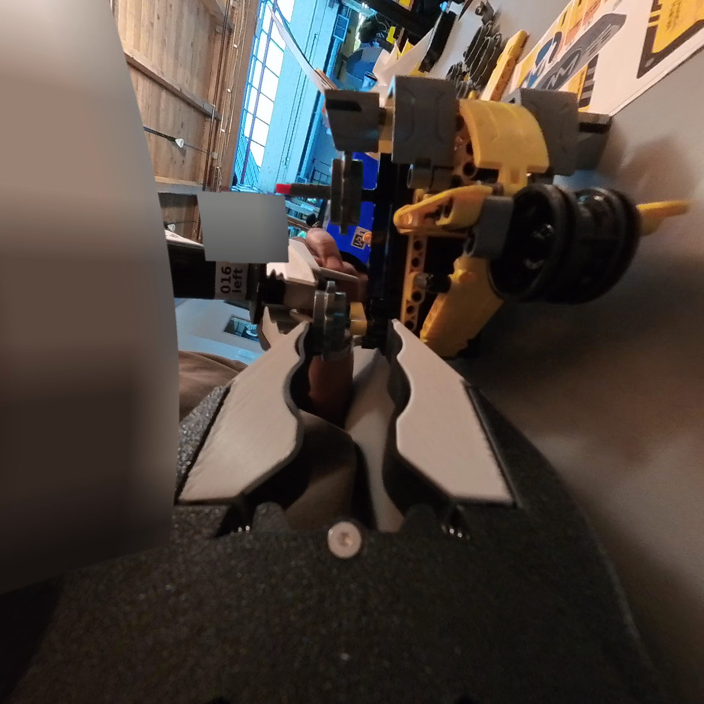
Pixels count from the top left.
Weighing the point at [584, 12] against the point at [648, 397] for camera distance, the nearer is the point at [648, 397].
Weighing the point at [340, 116] against the point at [176, 30] for camera distance, the nearer is the point at [340, 116].
Weighing the point at [274, 351] against the point at [521, 443] for camera distance, the nearer is the point at [521, 443].
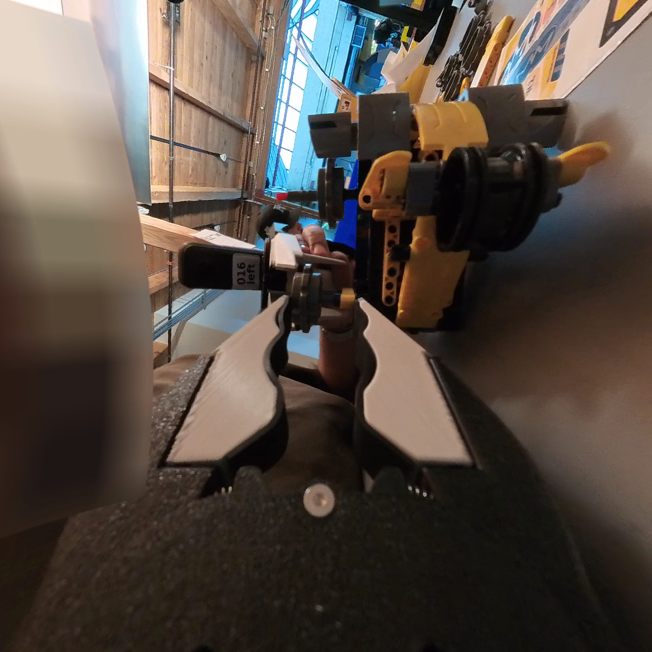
Weighing the point at [269, 8] against the point at [518, 61] for camera distance, the nearer is the point at [518, 61].
Weighing the point at [195, 91] against the point at [257, 409] for camera distance, the nearer is the point at [257, 409].
Weighing the point at [527, 292] against the point at [210, 76] for camera distance, the nearer is the point at [527, 292].
